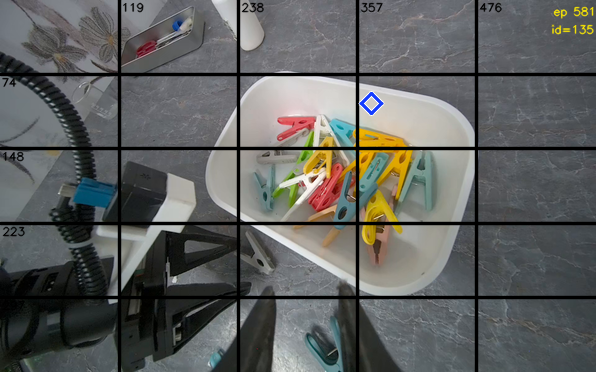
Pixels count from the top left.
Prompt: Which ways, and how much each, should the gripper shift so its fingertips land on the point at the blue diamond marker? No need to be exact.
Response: right 7 cm, up 6 cm and forward 17 cm

